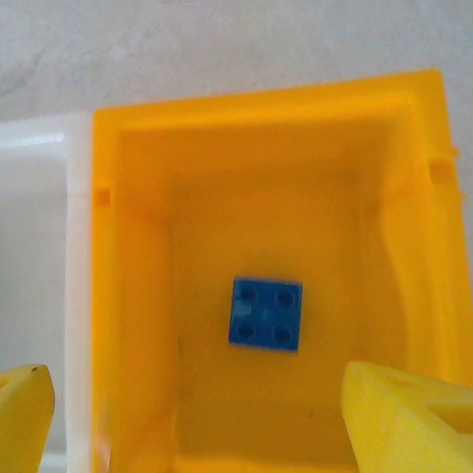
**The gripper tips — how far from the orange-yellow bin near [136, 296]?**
The fingertips are 2.6in from the orange-yellow bin.

